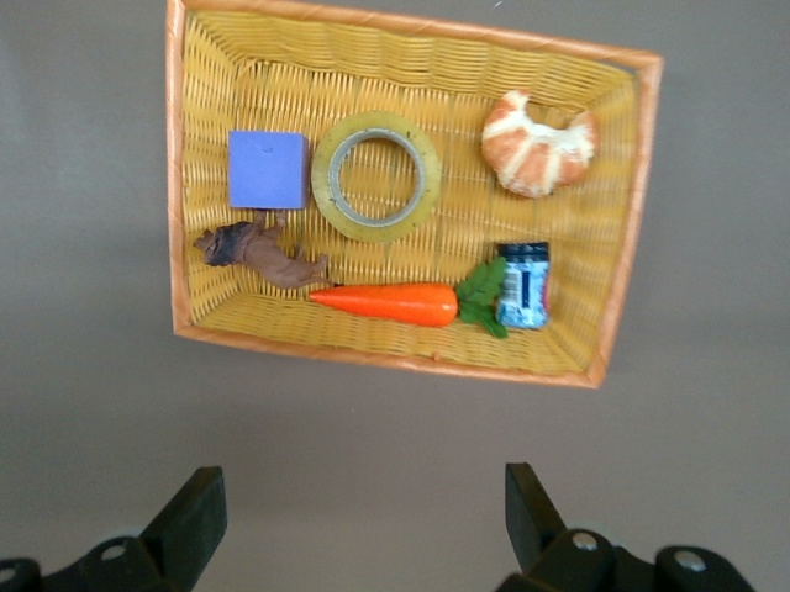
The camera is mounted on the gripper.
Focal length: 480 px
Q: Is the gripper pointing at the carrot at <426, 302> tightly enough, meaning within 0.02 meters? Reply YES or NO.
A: NO
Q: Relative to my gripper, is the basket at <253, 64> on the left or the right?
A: Left
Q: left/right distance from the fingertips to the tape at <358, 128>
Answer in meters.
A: 0.019 meters to the left
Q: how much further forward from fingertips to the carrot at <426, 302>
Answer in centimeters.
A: 28.7 centimeters
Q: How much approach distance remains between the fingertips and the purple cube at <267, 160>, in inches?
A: 9.8 inches
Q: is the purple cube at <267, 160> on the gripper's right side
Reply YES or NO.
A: NO
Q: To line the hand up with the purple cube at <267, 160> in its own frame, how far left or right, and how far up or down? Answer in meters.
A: 0.095 meters to the left / 0.145 meters up
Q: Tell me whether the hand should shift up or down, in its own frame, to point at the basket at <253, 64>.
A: Up
